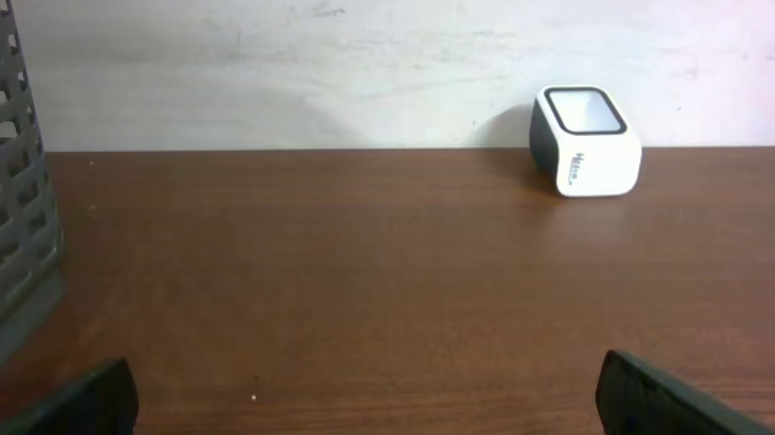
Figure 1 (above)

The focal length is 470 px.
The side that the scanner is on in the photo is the right.
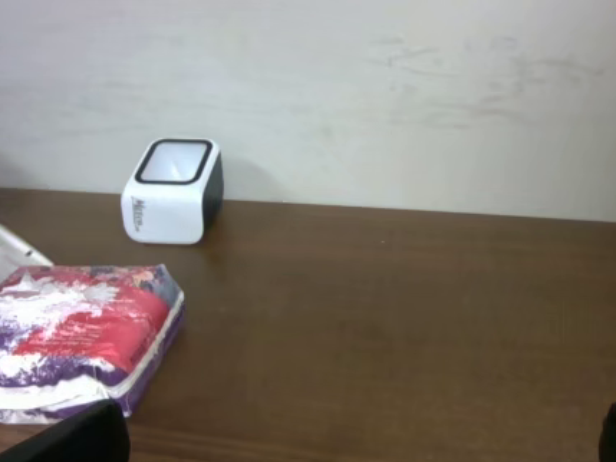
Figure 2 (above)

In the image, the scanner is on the left.
